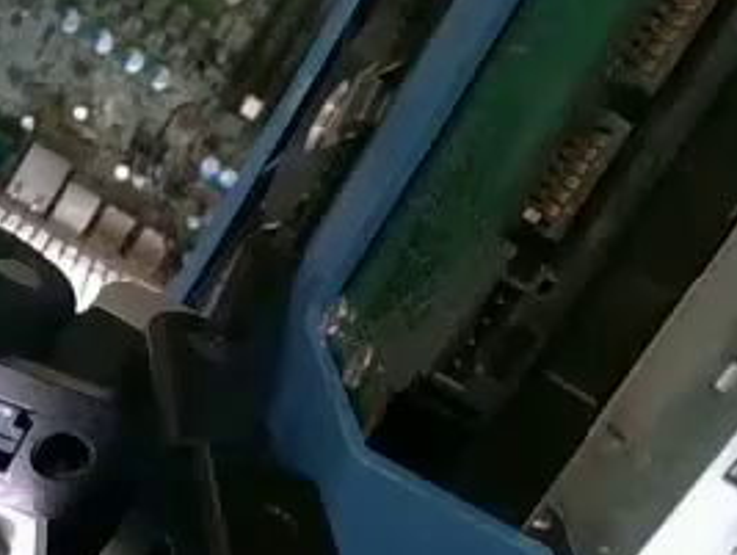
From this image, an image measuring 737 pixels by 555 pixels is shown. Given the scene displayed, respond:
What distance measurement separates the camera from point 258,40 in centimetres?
45.7

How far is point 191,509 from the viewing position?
9.1cm

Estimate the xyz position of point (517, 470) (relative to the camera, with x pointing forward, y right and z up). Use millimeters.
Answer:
(119, 16, -21)

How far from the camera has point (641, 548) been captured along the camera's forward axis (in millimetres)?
382

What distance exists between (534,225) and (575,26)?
0.074 feet

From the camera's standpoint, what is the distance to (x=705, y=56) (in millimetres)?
115

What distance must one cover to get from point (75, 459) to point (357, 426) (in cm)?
2.9

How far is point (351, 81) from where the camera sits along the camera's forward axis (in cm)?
18.2

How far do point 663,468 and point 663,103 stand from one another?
305 mm

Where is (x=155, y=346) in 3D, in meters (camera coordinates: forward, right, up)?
(0.116, -0.023, -0.007)

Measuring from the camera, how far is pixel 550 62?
12.4cm

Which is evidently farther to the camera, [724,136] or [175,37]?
[175,37]

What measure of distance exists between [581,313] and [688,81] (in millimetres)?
26

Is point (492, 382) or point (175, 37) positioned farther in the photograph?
point (175, 37)

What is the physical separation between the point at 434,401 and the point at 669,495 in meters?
0.291

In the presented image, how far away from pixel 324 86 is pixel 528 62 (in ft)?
0.240

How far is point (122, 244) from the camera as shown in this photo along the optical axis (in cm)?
45.9

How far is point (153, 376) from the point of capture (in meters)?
0.111

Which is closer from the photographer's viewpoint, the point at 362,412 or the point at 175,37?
the point at 362,412

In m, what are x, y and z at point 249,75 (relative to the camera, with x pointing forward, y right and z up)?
(0.461, -0.050, 0.083)

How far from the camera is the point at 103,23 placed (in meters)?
0.450
